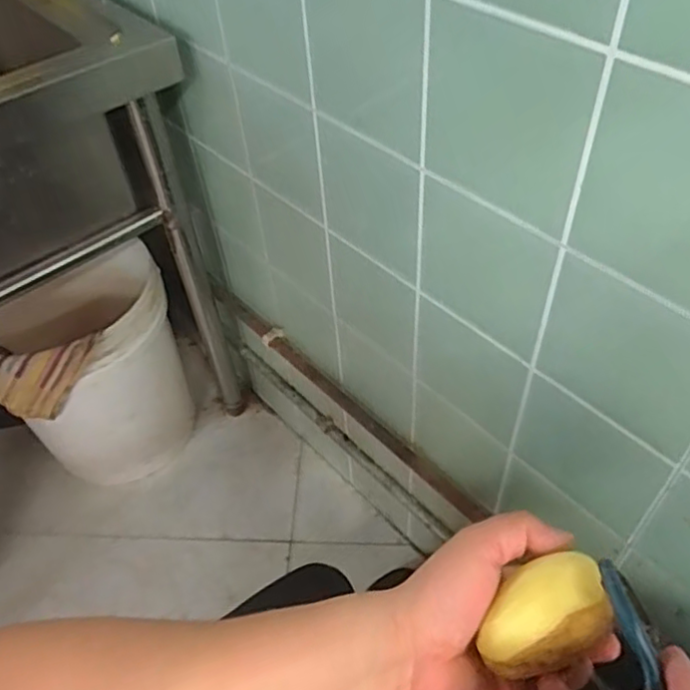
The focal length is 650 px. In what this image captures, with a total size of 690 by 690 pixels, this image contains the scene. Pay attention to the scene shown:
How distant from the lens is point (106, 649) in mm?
315

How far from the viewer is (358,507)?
1.219m

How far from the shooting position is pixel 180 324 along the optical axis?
132.8cm

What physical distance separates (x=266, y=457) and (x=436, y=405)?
1.790 feet

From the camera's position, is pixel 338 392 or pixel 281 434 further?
pixel 281 434

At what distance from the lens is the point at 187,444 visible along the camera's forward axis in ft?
4.284

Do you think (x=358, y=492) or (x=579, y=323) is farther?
(x=358, y=492)

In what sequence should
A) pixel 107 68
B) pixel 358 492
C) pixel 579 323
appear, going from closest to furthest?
pixel 579 323
pixel 107 68
pixel 358 492

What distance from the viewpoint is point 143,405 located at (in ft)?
3.699

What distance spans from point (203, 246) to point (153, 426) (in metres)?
0.360

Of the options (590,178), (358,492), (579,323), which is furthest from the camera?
(358,492)

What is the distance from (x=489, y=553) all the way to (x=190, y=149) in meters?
0.720

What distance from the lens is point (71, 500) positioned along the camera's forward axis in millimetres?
1258

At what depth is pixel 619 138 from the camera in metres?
0.428

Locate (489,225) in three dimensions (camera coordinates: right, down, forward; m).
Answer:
(0.157, -0.129, 0.707)

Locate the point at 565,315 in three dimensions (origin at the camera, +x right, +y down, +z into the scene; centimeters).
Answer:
(20.3, -2.7, 59.7)

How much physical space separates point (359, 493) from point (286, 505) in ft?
0.459

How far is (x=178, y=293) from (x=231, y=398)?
27.2cm

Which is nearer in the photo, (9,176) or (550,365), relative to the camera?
(550,365)

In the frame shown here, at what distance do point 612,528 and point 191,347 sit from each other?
956mm

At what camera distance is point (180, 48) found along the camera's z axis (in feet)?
2.461

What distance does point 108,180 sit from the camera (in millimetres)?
842

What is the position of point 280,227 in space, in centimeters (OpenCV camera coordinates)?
(-9.2, -16.8, 93.2)
